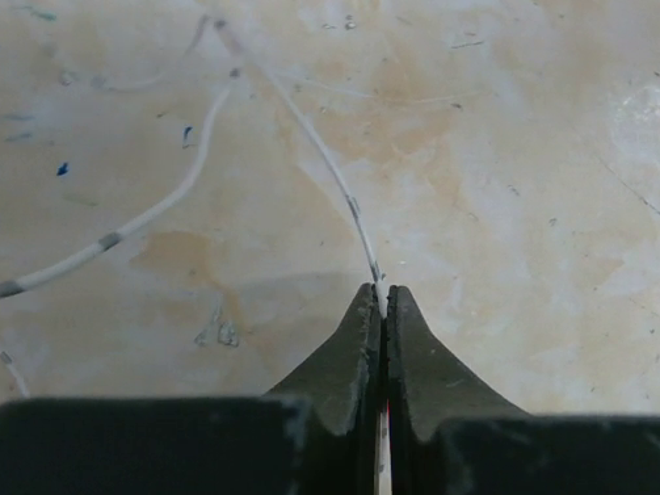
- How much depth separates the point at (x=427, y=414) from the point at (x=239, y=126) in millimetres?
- 98 mm
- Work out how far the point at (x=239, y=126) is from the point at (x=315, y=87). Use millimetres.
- 26 mm
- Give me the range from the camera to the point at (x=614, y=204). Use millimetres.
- 190 mm
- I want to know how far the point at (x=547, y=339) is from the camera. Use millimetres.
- 183 mm
